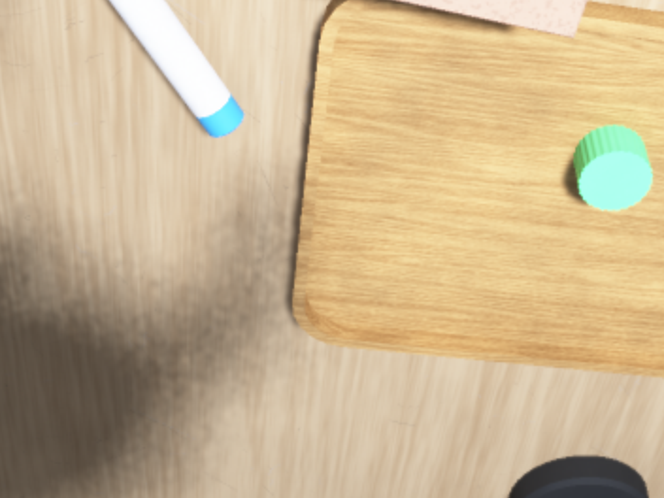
Please tell me the depth of the cap at (612, 166) as seen from the camera. (Unit: inches) I'd say 19.5 in.
Give the depth of pixel (625, 249) relative to the camera. (Unit: inches) Roughly 21.8 in from the viewpoint.
How much more distant from the viewpoint is pixel (321, 355) than pixel (163, 123)? (Unit: inches) 3.7 in more distance.
